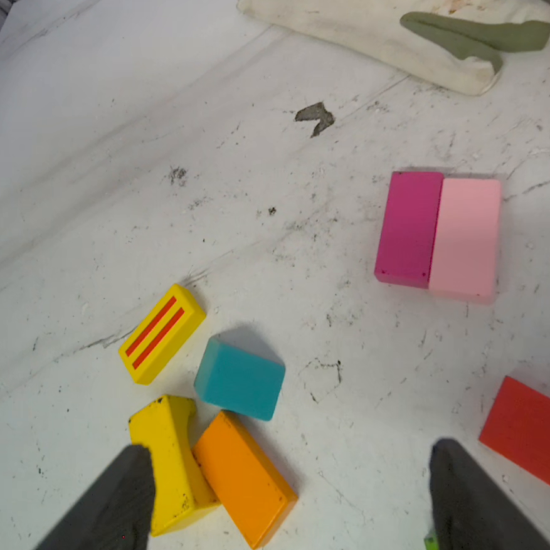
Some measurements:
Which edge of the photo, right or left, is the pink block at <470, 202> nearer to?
right
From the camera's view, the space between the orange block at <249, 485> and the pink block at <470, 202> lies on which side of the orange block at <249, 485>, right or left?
right
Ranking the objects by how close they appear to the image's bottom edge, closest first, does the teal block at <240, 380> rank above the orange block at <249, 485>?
no
